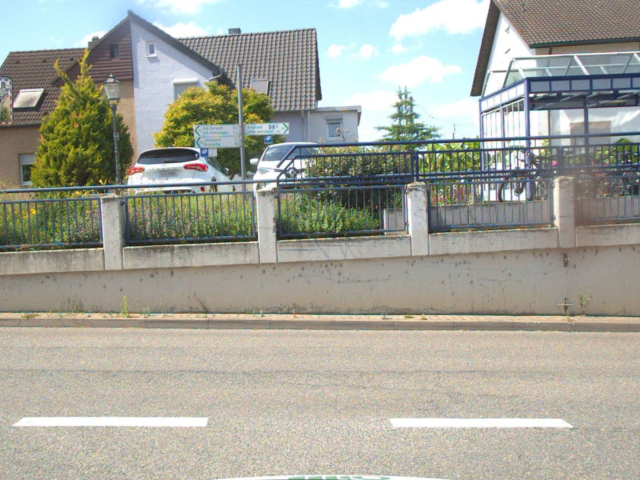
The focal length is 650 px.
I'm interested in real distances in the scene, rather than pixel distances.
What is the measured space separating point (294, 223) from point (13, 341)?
4723mm

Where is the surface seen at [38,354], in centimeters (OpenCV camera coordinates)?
(-349, 135, 792)

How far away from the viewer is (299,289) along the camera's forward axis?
10901 millimetres

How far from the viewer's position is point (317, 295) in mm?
10937

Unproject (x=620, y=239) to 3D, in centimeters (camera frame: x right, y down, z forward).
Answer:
(518, -1, 1126)

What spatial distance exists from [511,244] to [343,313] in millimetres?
3063

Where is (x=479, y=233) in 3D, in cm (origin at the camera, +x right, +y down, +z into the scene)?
(269, -11, 1094)

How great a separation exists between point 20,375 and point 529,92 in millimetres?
11110

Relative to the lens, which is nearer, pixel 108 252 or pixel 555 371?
pixel 555 371

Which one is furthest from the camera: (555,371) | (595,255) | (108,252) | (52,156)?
(52,156)

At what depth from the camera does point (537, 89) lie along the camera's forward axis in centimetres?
1371

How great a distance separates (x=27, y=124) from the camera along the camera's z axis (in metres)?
30.8

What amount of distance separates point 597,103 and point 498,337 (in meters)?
9.01

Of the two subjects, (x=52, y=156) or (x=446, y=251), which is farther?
(x=52, y=156)

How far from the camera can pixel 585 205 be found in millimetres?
11478

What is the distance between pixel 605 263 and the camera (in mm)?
11346

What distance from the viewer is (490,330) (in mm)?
10559

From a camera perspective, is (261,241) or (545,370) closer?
(545,370)

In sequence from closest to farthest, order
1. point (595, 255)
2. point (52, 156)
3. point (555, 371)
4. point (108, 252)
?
point (555, 371) < point (108, 252) < point (595, 255) < point (52, 156)

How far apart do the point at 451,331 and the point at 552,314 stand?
2126 millimetres

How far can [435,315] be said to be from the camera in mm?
10955

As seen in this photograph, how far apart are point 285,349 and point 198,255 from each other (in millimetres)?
2830

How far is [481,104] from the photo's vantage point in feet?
53.7
